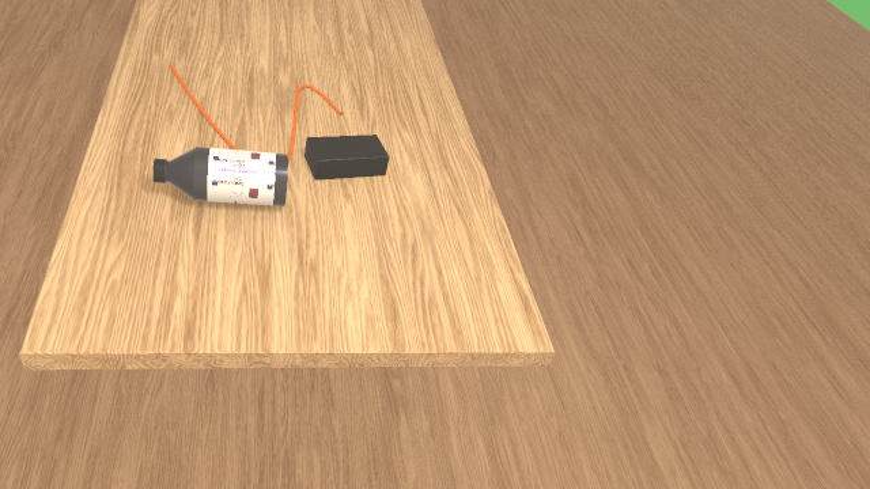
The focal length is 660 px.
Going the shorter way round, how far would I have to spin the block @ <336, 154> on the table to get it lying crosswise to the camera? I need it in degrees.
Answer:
23
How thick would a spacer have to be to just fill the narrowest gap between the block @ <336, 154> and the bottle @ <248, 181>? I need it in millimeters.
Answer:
45
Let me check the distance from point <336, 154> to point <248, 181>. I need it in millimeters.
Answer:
154
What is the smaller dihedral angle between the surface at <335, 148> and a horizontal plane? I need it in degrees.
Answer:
0
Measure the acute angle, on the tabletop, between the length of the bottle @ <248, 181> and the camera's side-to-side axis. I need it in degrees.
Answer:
10
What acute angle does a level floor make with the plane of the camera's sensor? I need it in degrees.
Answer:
50
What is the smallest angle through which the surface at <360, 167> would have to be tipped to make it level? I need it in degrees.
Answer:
90
